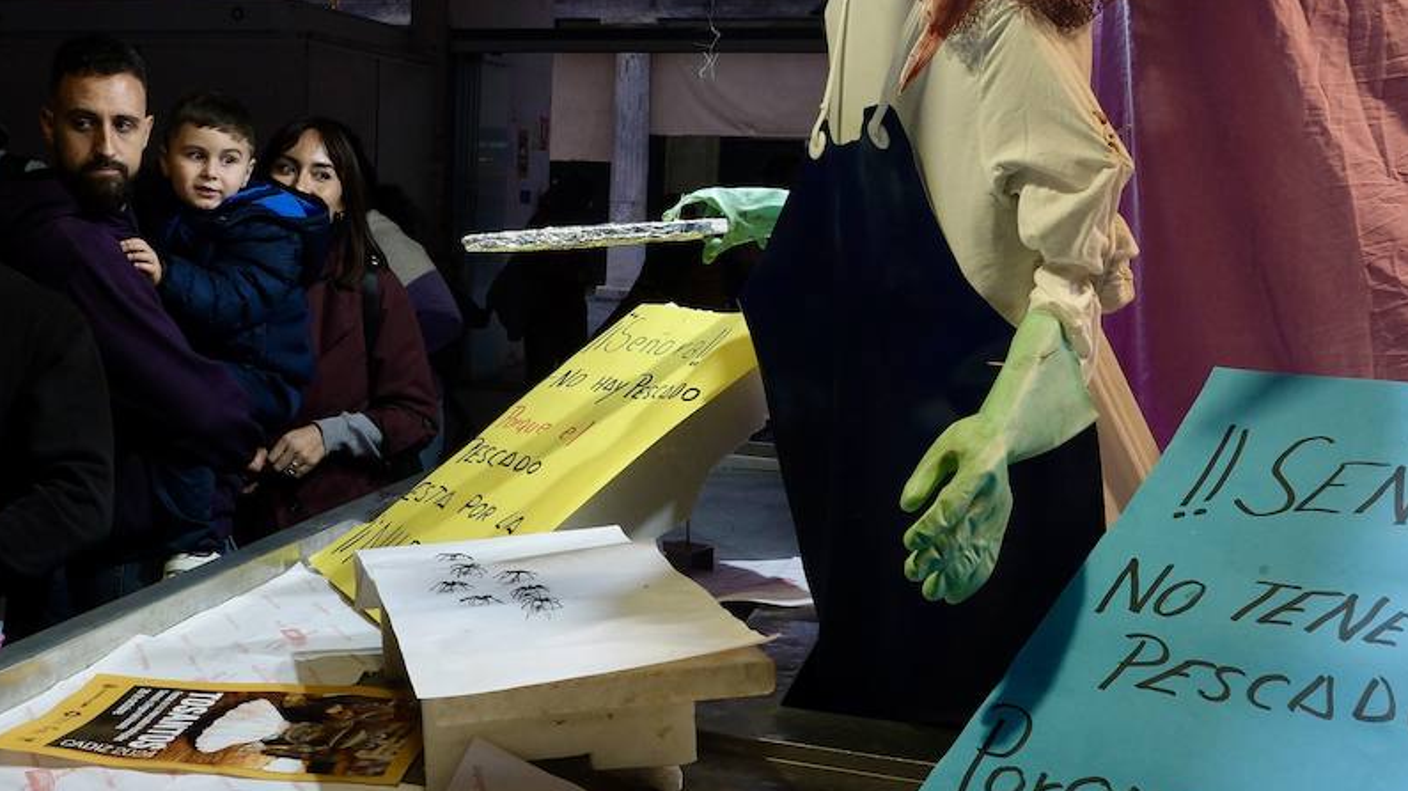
The span of the blue apron on figure from edge to edge is 0.37 m.
